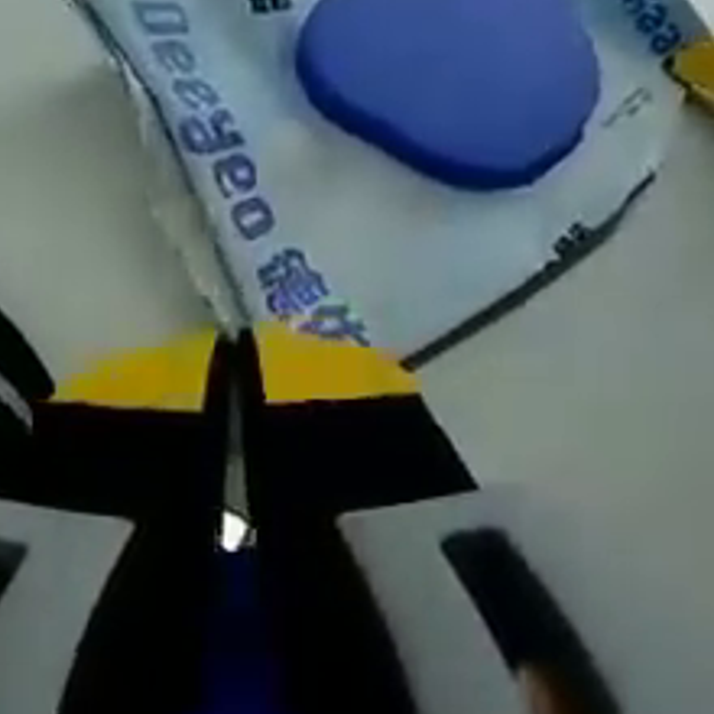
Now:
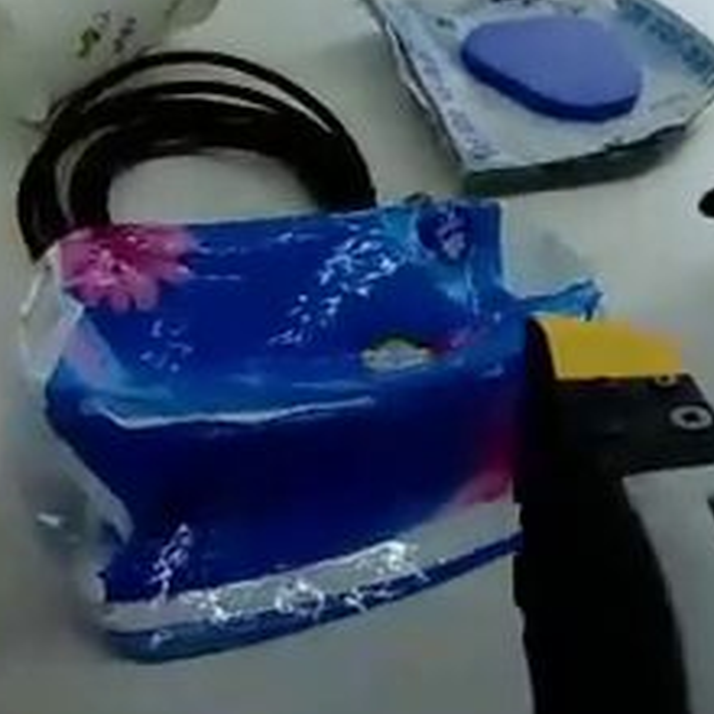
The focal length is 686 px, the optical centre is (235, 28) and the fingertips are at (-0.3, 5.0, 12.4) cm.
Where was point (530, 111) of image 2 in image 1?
[413, 180]
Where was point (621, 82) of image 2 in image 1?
[571, 93]
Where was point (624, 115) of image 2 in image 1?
[570, 154]
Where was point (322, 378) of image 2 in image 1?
out of view
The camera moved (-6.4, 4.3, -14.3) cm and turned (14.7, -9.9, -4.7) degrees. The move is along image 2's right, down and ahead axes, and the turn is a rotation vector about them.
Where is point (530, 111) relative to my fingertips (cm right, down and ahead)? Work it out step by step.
In image 1: (413, 180)
Lens distortion: noticeable, but triangulation still works here
Corrected for the turn = (413, 180) rotated by (-14.7, 9.9, 4.7) degrees = (550, 421)
Parallax in y = 421 − 111 = 310 px
Pixels from centre = 421 − 28 = 393 px
Depth = (focal length × move down − pixels from centre × move ahead) ÷ parallax = (686 × 4.3 − 393 × (-14.3)) ÷ 310 = (2949.8 − (-5619.9)) ÷ 310 = 8569.7 ÷ 310 = 27.6 cm
Right of the camera ≈ 12.8 cm
Down from the camera ≈ 3.6 cm
Offset = (right, down, depth) − fingertips = (12.8, 3.6, 27.6) − (-0.3, 5.0, 12.4) = (13.1, -1.4, 15.2) cm
If I closed now, would that point be between the fingertips? no
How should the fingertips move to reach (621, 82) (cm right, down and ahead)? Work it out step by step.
In image 1: (571, 93)
Lens distortion: noticeable, but triangulation still works here
Corrected for the turn = (571, 93) rotated by (-14.7, 9.9, 4.7) degrees = (749, 337)
Parallax in y = 337 − 82 = 255 px
Pixels from centre = 337 − 28 = 309 px
Depth = (focal length × move down − pixels from centre × move ahead) ÷ parallax = (686 × 4.3 − 309 × (-14.3)) ÷ 255 = (2949.8 − (-4418.7)) ÷ 255 = 7368.5 ÷ 255 = 28.9 cm
Right of the camera ≈ 18.4 cm
Down from the camera ≈ 2.6 cm
Offset = (right, down, depth) − fingertips = (18.4, 2.6, 28.9) − (-0.3, 5.0, 12.4) = (18.7, -2.4, 16.5) cm
If I closed now, would that point be between the fingertips? no
